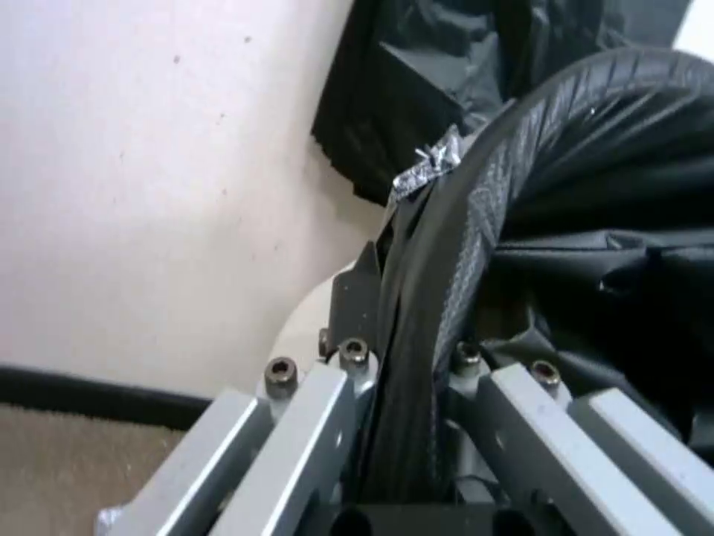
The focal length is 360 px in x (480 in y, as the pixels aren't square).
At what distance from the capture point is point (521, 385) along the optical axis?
88 millimetres

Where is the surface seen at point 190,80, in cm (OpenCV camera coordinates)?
(-18.5, -15.9, 39.9)

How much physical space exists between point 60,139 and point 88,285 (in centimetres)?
14.4

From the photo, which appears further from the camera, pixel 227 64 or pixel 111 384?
pixel 111 384

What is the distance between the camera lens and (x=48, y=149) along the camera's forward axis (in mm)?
396

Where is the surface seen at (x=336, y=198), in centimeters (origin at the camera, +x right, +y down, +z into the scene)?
(-2.7, -7.3, 48.9)

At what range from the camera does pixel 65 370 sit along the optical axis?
1.657 feet

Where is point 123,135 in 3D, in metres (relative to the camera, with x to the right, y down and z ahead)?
(-0.264, -0.115, 0.406)

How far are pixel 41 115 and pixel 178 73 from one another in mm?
147

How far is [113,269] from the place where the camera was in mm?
464

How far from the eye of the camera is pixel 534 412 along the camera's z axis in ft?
0.263

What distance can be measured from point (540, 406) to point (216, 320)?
1.662 ft

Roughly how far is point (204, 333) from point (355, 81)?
1.117 ft

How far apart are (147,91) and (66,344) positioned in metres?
0.295

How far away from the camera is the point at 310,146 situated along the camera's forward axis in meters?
0.456

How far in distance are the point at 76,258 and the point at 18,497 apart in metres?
0.236

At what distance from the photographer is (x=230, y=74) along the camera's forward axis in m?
0.406

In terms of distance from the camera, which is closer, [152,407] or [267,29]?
[267,29]

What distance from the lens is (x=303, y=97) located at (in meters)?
0.433

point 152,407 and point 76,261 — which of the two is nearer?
point 76,261

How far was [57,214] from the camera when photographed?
0.424 metres
